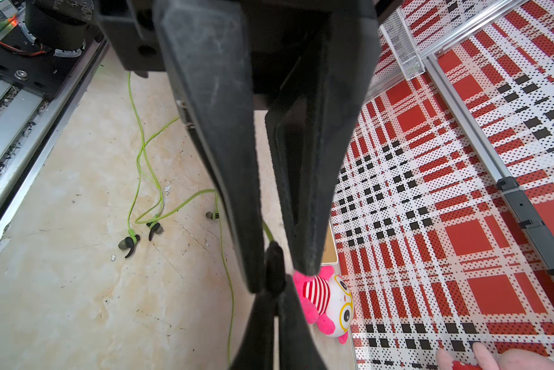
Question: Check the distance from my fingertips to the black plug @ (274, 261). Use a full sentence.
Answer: The gap from the gripper tips to the black plug @ (274, 261) is around 16 mm.

